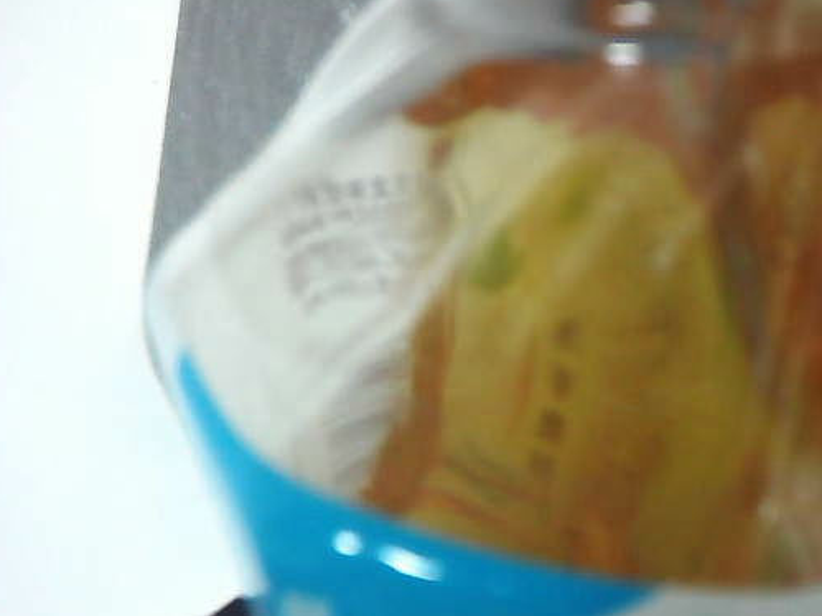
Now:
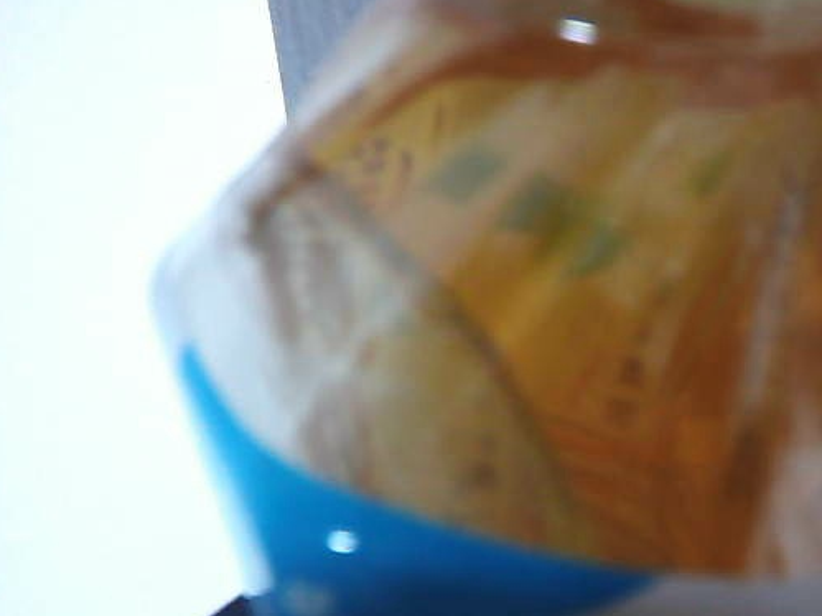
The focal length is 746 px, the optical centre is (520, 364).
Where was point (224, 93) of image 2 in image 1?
[109, 75]
